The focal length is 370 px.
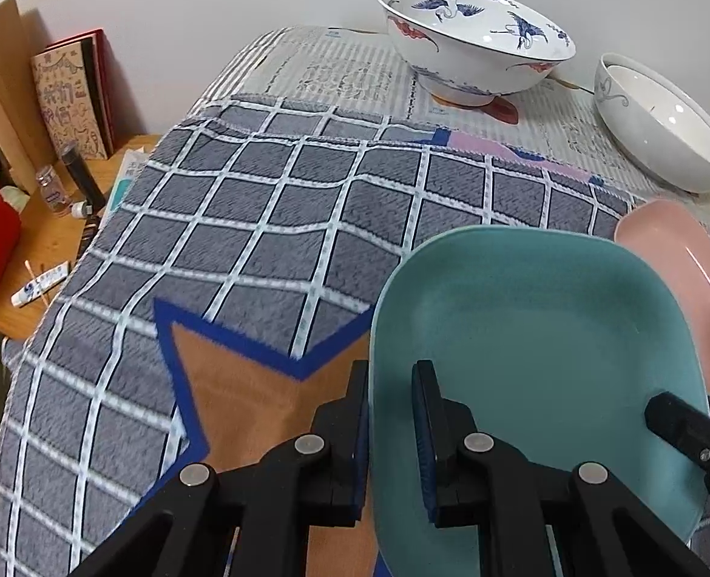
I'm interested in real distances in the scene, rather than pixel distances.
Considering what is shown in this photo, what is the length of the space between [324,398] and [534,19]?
1.251 ft

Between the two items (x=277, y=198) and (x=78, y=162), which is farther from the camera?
(x=78, y=162)

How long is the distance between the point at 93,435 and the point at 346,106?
27.9 cm

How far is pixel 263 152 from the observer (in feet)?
0.767

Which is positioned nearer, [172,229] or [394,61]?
[172,229]

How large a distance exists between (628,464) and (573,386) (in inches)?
1.76

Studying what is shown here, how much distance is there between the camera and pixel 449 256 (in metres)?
0.142

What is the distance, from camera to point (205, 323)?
15.6cm

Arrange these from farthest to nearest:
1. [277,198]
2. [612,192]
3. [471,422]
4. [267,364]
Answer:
[612,192], [277,198], [267,364], [471,422]

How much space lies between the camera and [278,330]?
0.521 feet

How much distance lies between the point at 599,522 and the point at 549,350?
0.331 ft

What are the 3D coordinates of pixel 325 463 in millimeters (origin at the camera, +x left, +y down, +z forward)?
(7, 39, 77)

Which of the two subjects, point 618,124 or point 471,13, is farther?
point 471,13

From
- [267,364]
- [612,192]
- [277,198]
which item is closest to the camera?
[267,364]

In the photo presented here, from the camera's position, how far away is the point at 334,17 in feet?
1.139

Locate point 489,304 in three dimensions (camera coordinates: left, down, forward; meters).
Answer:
(-0.055, 0.007, 0.147)

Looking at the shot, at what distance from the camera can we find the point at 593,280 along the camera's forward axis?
144mm

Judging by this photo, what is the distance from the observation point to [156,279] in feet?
0.568

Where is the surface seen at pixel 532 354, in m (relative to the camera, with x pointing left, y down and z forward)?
(-0.072, 0.028, 0.139)

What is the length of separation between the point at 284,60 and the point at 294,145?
0.140 m

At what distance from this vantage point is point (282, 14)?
35.0 cm

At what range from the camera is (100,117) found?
1.430 ft

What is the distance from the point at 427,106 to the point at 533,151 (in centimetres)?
9.6
